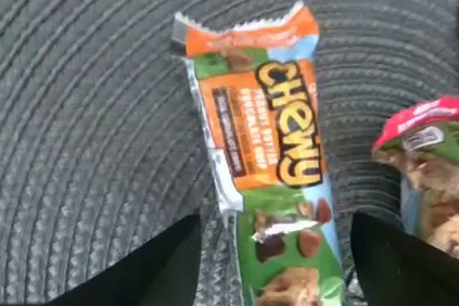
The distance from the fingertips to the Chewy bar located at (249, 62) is 5 cm.
